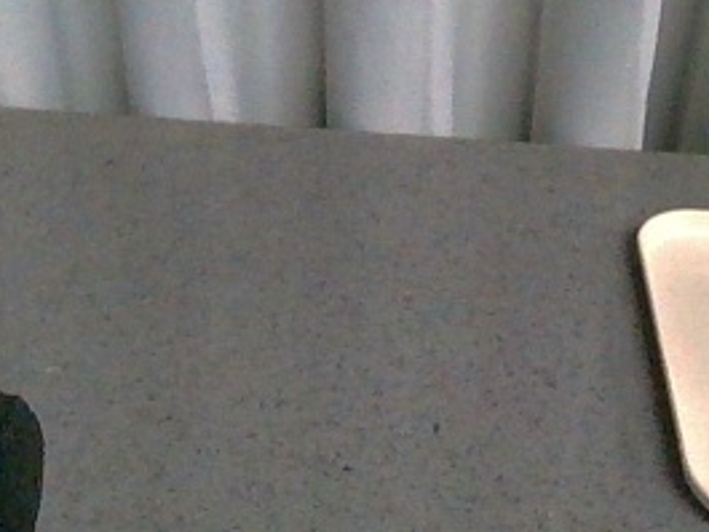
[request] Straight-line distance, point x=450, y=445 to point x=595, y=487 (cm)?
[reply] roughly 6.0 cm
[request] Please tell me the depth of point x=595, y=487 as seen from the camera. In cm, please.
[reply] roughly 42.5 cm
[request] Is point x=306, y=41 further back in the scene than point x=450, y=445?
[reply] yes
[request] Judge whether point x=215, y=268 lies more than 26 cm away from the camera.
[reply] yes
